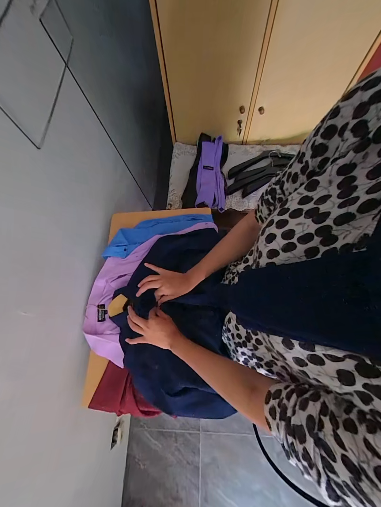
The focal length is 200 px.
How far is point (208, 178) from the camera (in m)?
0.86
